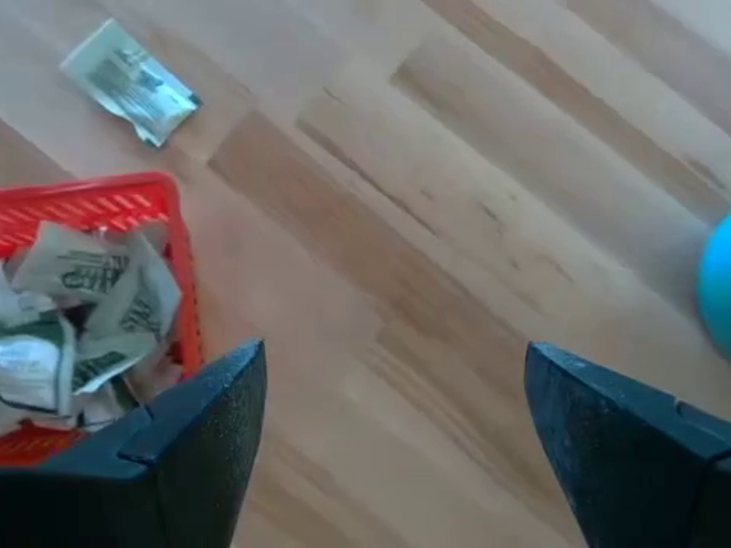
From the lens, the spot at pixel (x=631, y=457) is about 7.3 cm away.
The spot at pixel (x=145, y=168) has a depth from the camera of 24.4 cm.
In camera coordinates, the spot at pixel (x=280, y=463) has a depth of 23.9 cm.
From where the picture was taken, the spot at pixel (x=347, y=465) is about 24.0 cm away.
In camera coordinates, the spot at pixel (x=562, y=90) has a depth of 25.2 cm.
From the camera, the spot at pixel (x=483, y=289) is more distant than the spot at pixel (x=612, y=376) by 15.9 cm.
